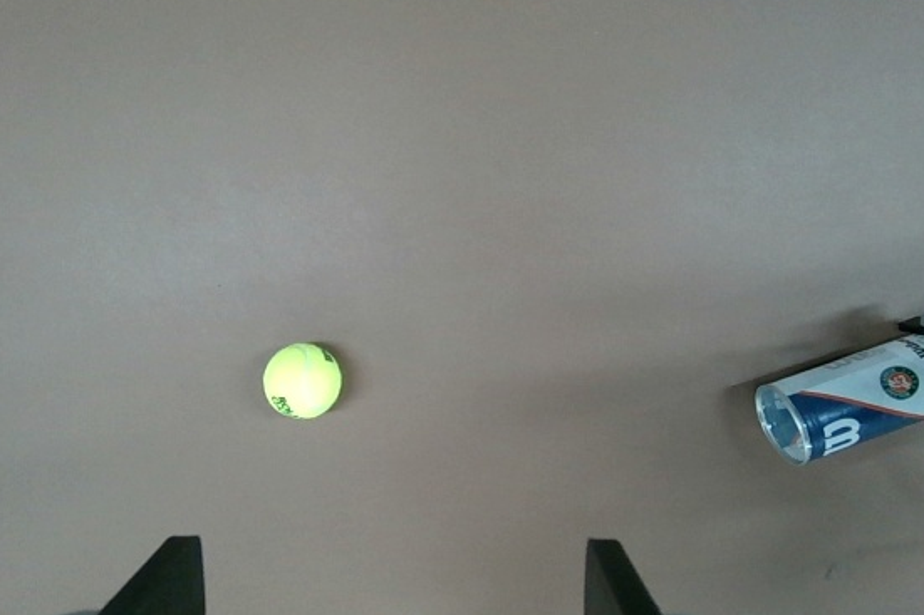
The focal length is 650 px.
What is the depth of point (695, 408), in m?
0.62
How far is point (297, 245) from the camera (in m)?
0.60
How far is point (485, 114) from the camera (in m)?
0.59
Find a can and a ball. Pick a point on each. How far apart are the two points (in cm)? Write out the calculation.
Can: at (874, 391), depth ≈ 54.7 cm
Ball: at (301, 381), depth ≈ 57.4 cm
Gap in the image plane ≈ 49.2 cm
Depth gap = 57.4 − 54.7 = 2.7 cm
Straight-line distance = √(gap in the image plane² + depth gap²) = √(49.2² + 2.7²) = 49.3 cm
